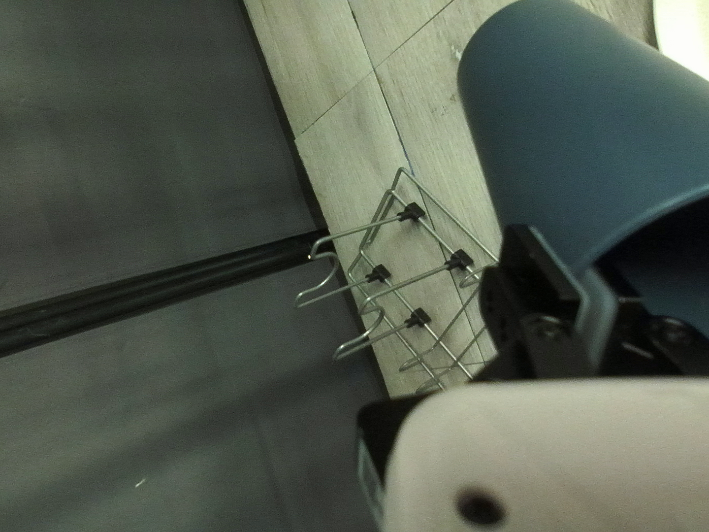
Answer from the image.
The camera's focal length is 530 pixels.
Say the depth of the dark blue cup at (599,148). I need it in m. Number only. 0.131
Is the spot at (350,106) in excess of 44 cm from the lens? Yep.
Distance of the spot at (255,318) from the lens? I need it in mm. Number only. 625
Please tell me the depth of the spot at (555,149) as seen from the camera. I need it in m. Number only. 0.143
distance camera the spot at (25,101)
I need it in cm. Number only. 53.6
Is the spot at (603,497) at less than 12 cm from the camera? Yep.
